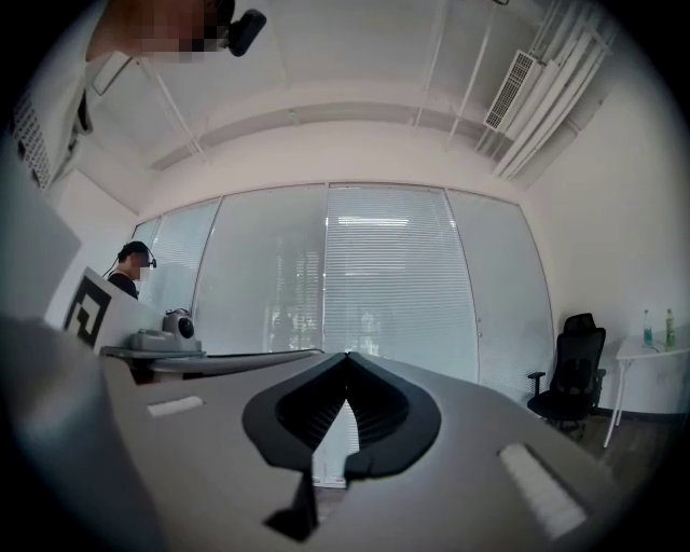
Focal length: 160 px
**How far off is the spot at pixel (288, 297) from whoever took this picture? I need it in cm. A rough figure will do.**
111 cm

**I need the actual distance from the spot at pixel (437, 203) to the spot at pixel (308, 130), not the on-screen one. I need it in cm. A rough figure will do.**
188 cm

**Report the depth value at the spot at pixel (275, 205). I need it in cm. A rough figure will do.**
136 cm

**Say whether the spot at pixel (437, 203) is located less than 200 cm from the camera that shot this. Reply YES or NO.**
YES

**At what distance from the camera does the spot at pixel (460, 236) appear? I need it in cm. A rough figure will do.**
124 cm

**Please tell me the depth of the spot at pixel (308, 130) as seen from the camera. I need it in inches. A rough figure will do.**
68 in

